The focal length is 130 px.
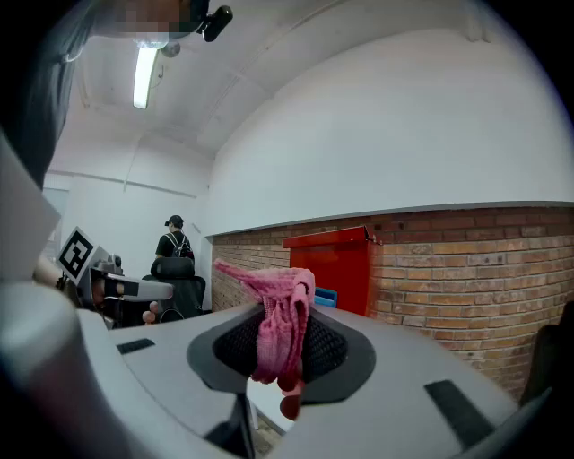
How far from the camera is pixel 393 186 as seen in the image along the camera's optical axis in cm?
48.3

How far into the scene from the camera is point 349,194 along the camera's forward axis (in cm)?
62.5

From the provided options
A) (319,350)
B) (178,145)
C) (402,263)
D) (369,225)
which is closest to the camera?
(319,350)

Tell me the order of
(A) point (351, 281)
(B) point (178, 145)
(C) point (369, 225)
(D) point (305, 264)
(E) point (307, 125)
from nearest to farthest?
1. (A) point (351, 281)
2. (D) point (305, 264)
3. (C) point (369, 225)
4. (E) point (307, 125)
5. (B) point (178, 145)

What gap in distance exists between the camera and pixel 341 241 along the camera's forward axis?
0.23 metres

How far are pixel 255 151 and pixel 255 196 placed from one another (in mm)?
583

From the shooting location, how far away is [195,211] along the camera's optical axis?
2248 millimetres

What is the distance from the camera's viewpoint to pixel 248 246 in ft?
4.72

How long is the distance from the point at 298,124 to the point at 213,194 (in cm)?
179.5

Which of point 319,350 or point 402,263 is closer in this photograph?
point 319,350

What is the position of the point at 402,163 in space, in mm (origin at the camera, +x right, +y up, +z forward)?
(531, 319, 449)

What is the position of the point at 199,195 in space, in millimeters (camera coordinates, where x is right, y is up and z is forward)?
(-1615, 755, 2324)

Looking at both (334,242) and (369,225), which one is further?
(369,225)

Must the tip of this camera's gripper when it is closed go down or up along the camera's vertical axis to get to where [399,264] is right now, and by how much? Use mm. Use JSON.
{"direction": "down", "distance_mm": 85}

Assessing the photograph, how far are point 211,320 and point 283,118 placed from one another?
1.51 m

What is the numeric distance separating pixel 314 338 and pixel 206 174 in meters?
3.15

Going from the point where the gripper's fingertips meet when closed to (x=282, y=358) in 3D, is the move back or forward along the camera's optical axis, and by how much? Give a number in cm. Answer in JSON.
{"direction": "back", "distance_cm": 2.6}

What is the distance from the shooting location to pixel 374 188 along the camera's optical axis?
21.27 inches

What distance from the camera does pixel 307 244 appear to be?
28.6cm

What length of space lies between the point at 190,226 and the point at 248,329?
8.767 feet

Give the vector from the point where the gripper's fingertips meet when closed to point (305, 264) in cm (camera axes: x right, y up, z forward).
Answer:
(5.5, -1.3, 18.3)

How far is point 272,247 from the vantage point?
1.18 meters

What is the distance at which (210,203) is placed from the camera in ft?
7.21

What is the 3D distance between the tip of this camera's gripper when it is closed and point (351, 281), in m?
0.17

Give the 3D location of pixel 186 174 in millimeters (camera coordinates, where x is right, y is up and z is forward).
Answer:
(-1830, 1154, 2137)

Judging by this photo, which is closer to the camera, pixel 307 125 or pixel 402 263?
pixel 402 263

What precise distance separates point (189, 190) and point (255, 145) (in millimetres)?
1669
